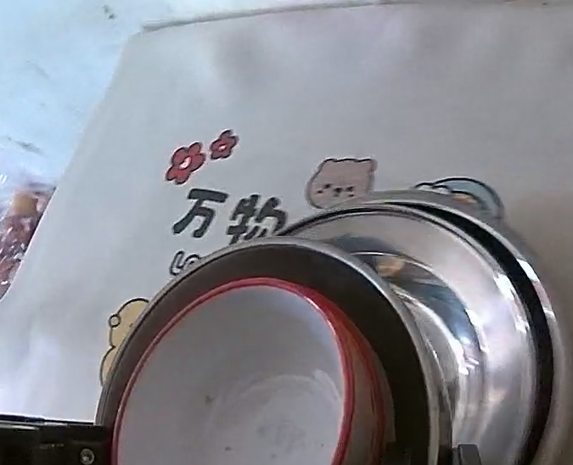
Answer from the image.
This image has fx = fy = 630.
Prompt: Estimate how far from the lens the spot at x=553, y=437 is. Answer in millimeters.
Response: 191 mm

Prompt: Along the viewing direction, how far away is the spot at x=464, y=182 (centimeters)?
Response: 29.8 cm

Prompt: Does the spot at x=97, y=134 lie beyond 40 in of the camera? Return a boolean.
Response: False

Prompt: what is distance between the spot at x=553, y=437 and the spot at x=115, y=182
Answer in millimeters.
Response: 364 mm

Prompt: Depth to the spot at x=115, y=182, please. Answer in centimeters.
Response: 46.0 cm

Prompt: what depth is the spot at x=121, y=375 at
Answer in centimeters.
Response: 19.6 cm

